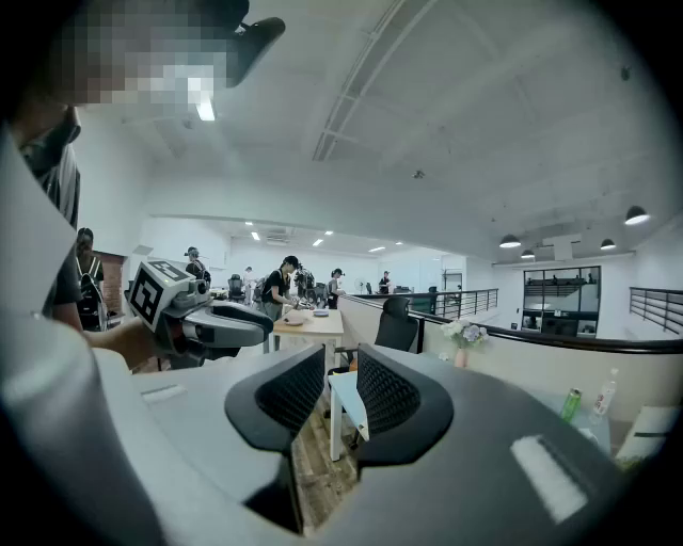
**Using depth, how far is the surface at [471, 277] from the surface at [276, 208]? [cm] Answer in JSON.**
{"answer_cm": 599}

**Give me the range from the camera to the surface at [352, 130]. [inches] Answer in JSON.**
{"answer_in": 79}

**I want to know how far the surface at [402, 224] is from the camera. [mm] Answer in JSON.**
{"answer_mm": 3193}

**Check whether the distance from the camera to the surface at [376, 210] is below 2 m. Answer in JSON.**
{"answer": false}

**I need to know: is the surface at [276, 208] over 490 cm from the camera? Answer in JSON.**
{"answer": false}

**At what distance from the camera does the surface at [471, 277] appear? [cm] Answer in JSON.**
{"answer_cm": 460}

